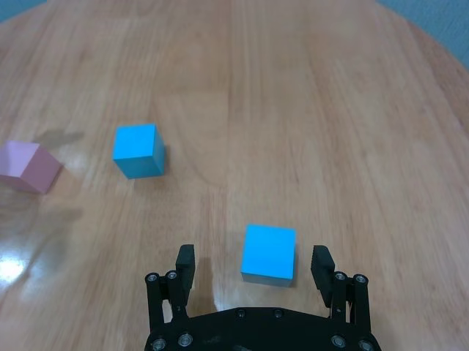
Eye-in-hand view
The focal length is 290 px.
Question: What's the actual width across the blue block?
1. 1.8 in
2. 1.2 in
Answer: 2

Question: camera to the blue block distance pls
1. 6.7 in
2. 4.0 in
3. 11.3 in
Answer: 1

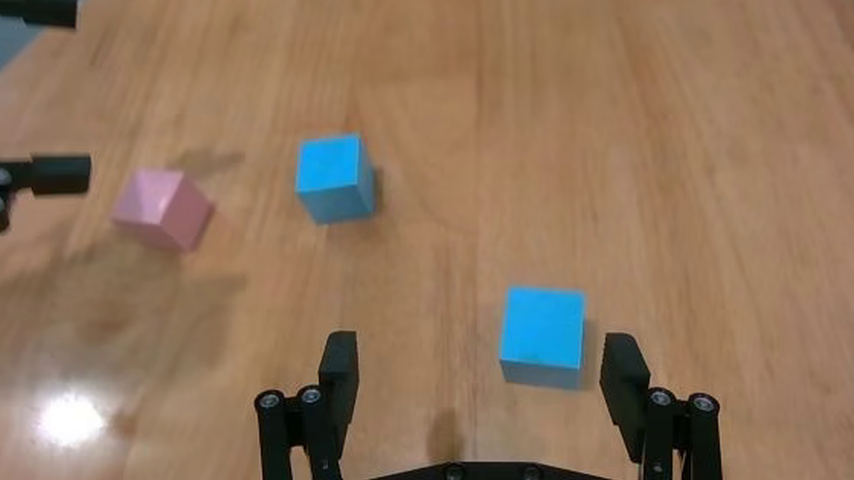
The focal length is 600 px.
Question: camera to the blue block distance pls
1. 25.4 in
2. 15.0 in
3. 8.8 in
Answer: 3

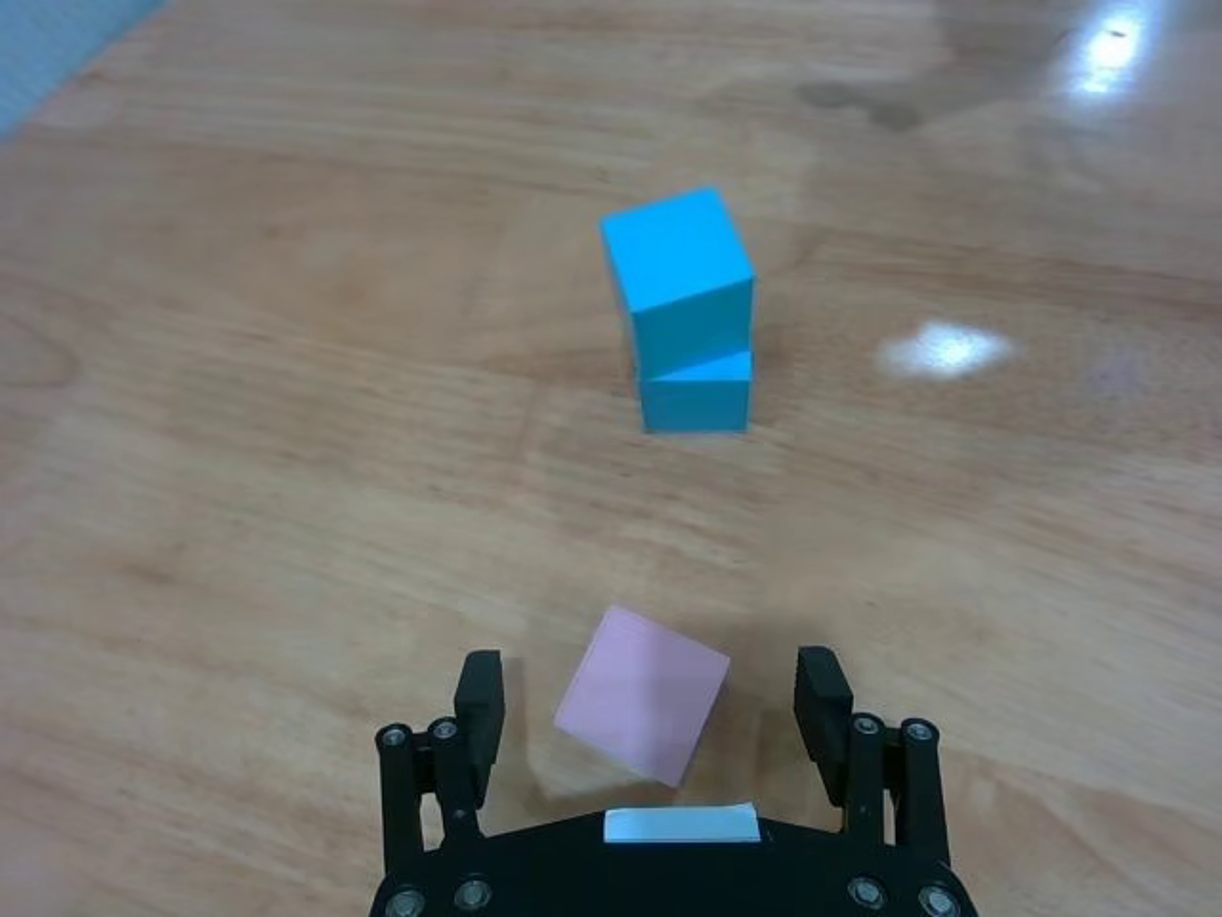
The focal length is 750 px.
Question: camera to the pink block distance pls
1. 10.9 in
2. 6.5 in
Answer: 2

